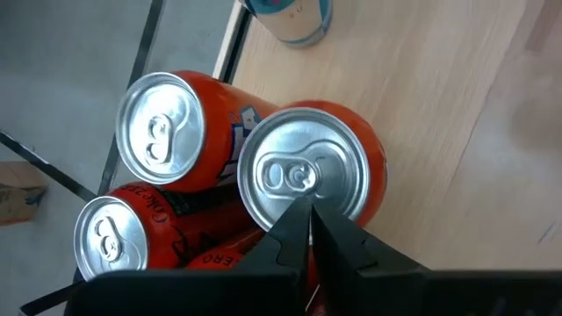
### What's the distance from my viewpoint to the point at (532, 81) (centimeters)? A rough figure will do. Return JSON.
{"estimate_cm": 22}

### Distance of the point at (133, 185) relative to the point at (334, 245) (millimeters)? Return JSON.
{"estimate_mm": 129}

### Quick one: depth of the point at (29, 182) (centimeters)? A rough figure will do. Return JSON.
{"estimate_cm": 157}

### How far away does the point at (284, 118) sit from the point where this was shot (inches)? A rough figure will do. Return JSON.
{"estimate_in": 5}

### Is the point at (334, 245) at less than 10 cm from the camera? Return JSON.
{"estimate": true}

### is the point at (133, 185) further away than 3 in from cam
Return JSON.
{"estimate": true}

